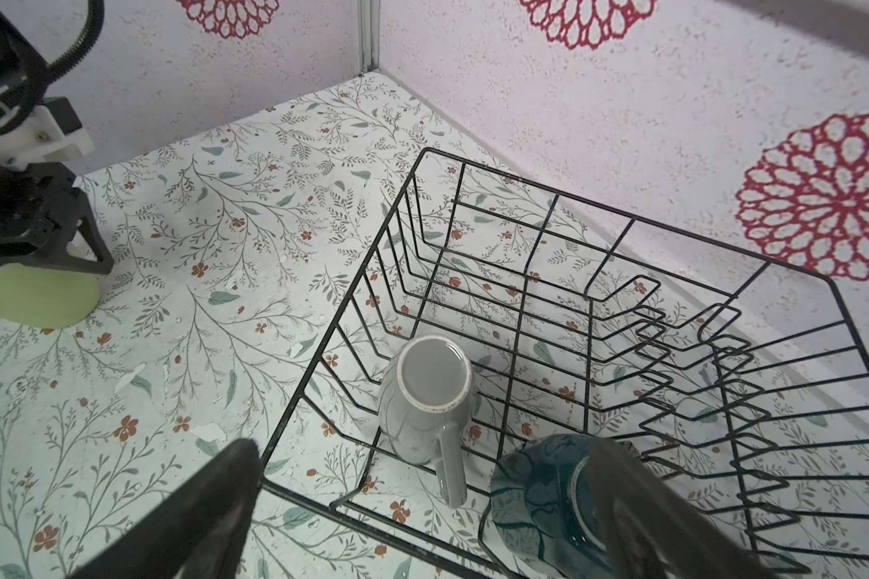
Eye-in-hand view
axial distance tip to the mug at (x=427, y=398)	11 centimeters
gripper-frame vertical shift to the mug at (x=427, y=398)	down by 9 centimeters
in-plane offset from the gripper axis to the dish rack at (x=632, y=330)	right by 26 centimeters; down by 18 centimeters
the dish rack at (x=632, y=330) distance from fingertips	42 centimeters
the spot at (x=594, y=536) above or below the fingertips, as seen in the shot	below
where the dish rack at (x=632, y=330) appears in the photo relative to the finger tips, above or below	above
